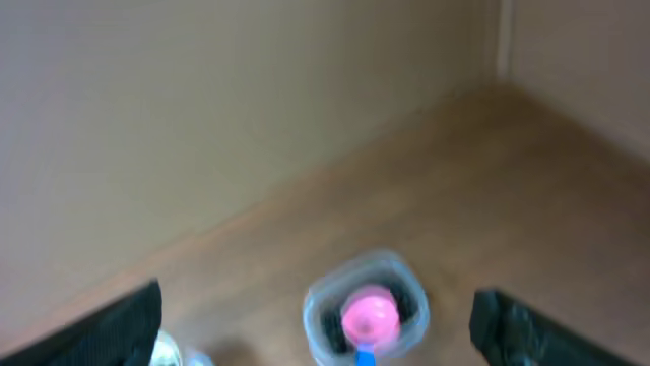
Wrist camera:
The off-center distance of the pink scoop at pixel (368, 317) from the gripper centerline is 6.1 cm to the right.
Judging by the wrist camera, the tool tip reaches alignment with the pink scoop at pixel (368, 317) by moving down.
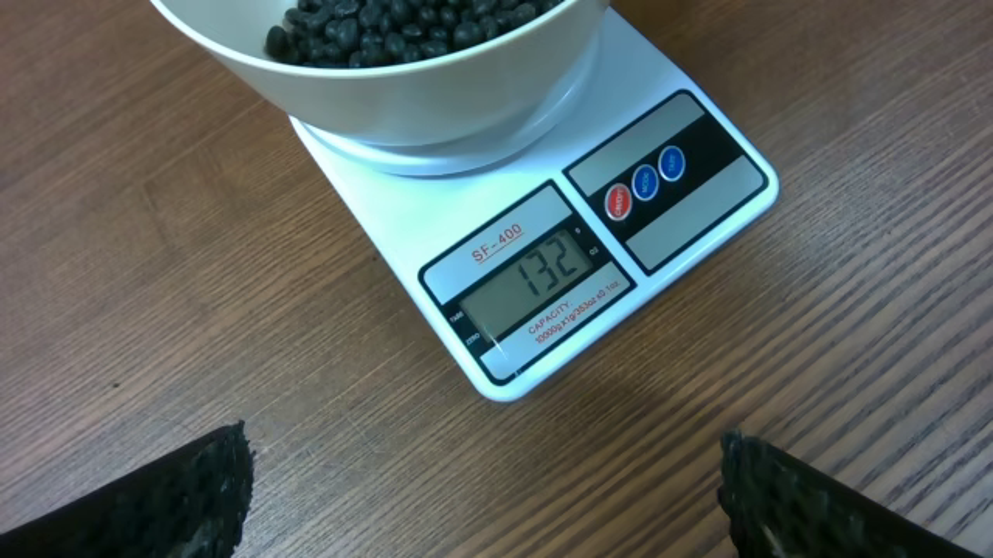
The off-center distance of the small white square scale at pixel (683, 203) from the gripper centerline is 7.5 cm to the right.
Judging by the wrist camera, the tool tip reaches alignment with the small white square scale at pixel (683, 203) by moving up.
